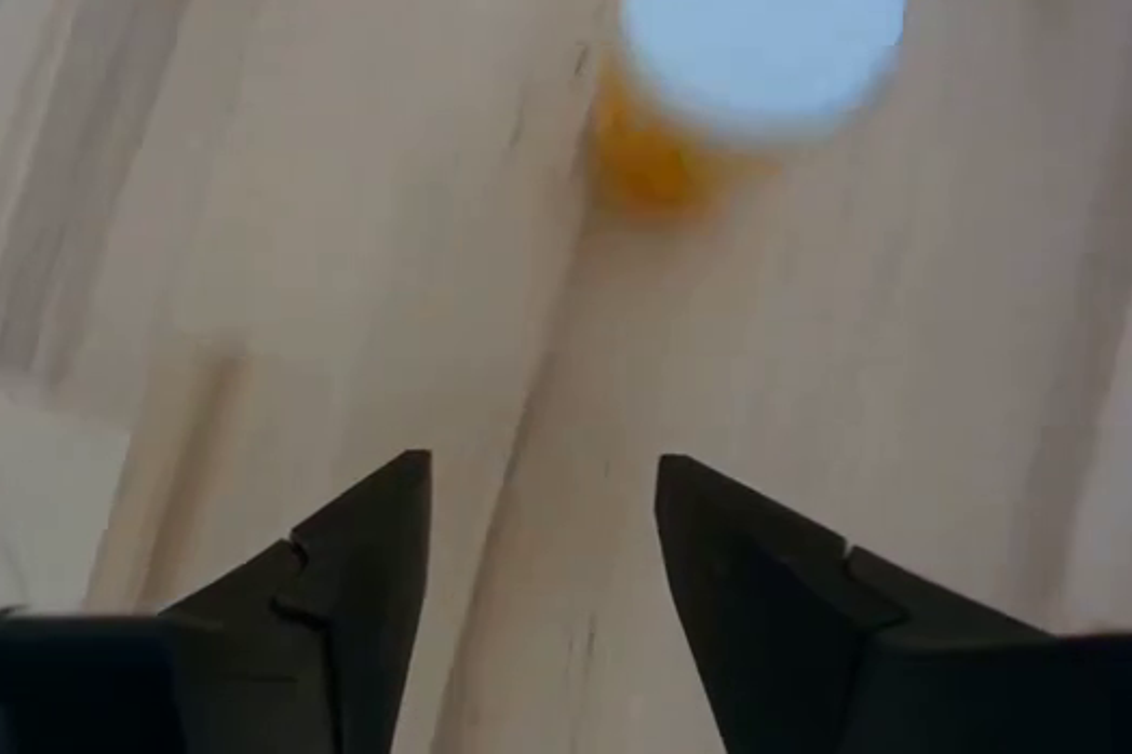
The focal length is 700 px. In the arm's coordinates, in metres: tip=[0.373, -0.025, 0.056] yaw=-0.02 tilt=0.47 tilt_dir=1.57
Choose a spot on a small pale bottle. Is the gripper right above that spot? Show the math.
Small pale bottle: pixel (755, 55)
Going straight down, the gripper lands at: (537, 481)
Error right in the image ≈ 0.031 m
Error up in the image ≈ 0.068 m
Image right, in the arm's axes = (cos(yaw), sin(yaw)) = (cos(-0.02), sin(-0.02)) = (1.000, -0.020)
Image up, in the arm's axes = (-sin(yaw), cos(yaw)) = (0.020, 1.000)
Move = error right × image right + error up × image up = 0.031 × (1.000, -0.020) + 0.068 × (0.020, 1.000) = (0.032, 0.067) m
New position = tip + move = (0.373, -0.025) + (0.032, 0.067) = (0.405, 0.042) m
Distance to move = √(0.032² + 0.067²) = 0.074 m
Lined up (within 0.02 m)? 0.074 ≥ 0.02, so no
